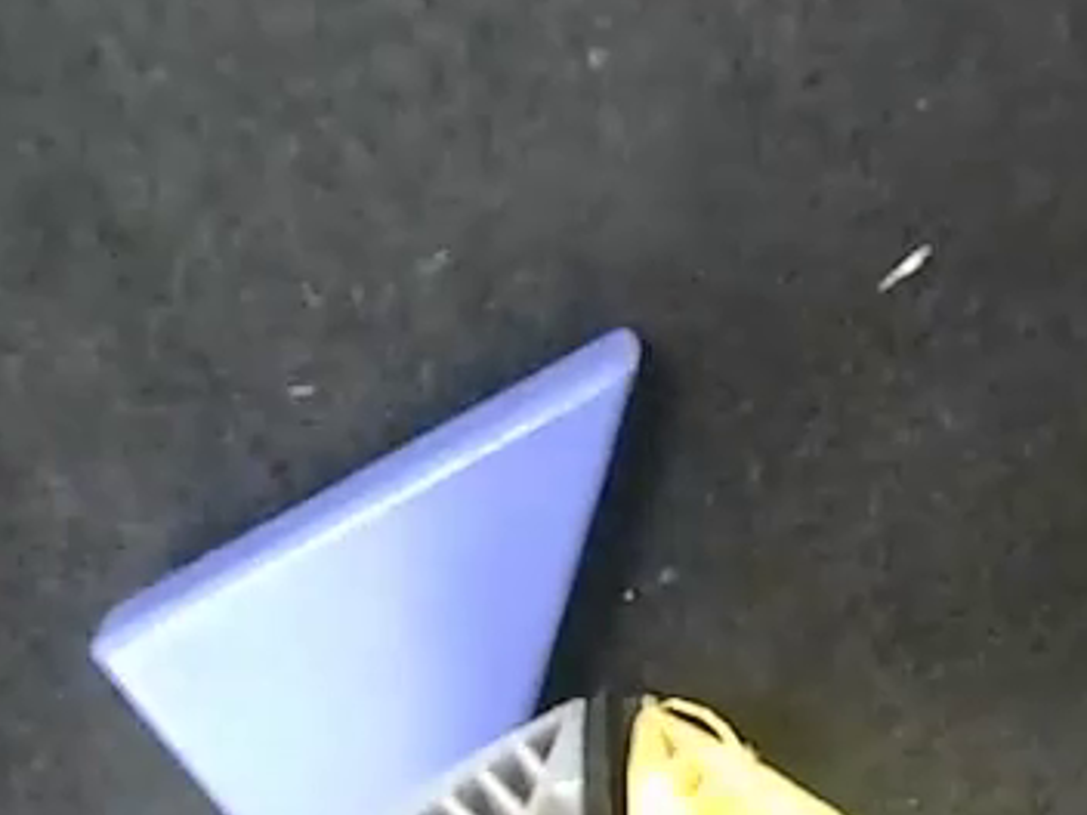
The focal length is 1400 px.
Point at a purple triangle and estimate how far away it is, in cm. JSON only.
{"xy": [338, 656], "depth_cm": 11.4}
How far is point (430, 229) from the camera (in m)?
0.105
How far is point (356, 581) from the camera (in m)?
0.112
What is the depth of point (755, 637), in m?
0.119
